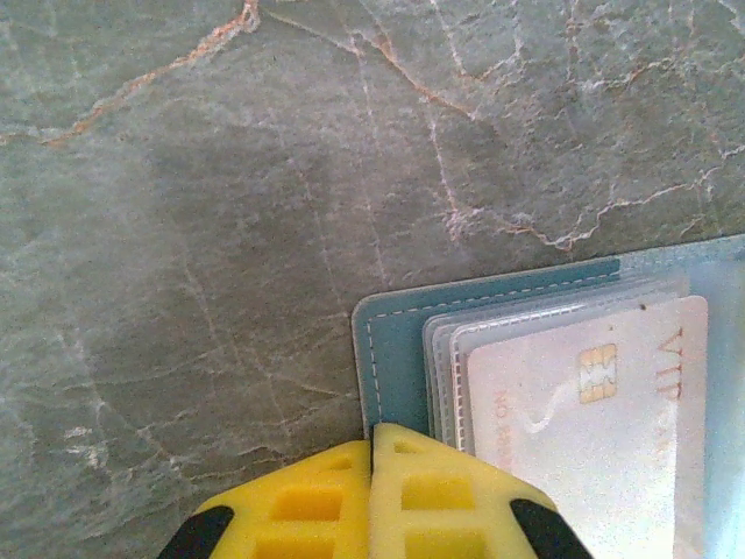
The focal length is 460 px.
Pushed sideways the short way to the frame's border, which border does the grey-white chip credit card near (x=582, y=443) hit, left or right?
right
If a crop mistakenly cut the grey-white chip credit card near (x=582, y=443) out of the photo, which half was removed, right or left?
right
